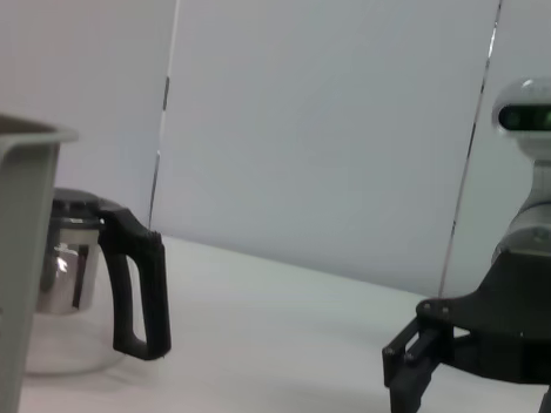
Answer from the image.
- What is the length of the black handle seen at column 123, row 237 at its widest or tallest, whichever is longer?
- It's 0.110m long.
- More than 0.021m wide: is that true of the black handle seen at column 123, row 237? Reply YES or NO.
- YES
